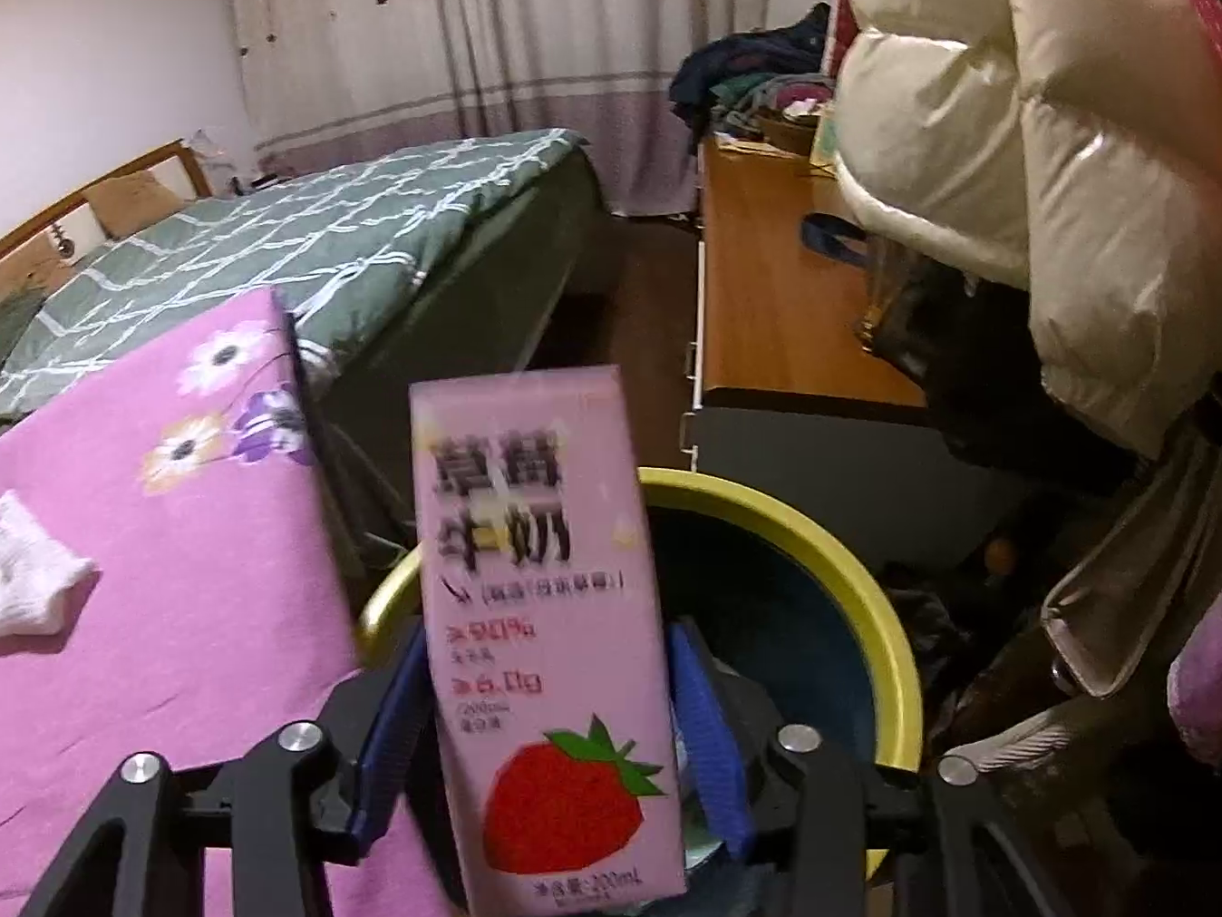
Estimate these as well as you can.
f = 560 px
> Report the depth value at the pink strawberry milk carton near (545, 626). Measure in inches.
4.3 inches.
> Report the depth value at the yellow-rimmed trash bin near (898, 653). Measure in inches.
7.4 inches.
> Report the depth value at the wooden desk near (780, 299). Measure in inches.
26.3 inches.
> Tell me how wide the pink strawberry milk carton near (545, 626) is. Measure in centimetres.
4.8 centimetres.
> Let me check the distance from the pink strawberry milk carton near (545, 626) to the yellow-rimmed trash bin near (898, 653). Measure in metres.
0.170 metres.
